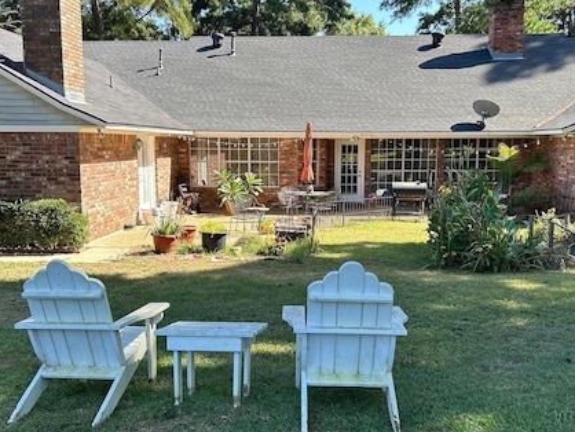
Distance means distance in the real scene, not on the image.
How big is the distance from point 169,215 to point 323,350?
28.4ft

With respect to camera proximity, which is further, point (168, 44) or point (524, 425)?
point (168, 44)

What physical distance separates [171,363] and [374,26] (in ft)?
106

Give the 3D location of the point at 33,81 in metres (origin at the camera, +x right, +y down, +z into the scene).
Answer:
(-4.75, -2.51, 11.29)

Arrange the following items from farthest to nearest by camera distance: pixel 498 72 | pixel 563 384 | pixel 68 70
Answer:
pixel 498 72
pixel 68 70
pixel 563 384

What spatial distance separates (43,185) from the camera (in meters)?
11.4

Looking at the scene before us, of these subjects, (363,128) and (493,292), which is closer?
(493,292)

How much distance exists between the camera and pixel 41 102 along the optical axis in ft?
36.8

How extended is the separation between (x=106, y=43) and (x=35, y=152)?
34.3ft

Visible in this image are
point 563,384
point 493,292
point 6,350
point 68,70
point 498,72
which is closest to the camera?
point 563,384

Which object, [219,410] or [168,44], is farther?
[168,44]

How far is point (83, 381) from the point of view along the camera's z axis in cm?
467

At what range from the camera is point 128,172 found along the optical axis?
1361cm

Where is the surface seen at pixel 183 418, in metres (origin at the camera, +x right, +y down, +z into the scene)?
(-0.70, 1.37, 3.98)

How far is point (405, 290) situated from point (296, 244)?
3289 millimetres

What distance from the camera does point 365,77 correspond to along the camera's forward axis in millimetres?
19094

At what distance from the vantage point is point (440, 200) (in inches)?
366

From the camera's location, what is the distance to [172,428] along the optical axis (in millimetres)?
3840

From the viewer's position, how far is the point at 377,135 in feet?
52.7

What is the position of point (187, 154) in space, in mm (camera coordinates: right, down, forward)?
(-2925, -1793, 17524)

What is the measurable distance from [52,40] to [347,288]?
10106 mm

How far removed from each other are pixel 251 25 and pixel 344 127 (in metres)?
17.9

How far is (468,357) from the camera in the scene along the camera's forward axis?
5.16m
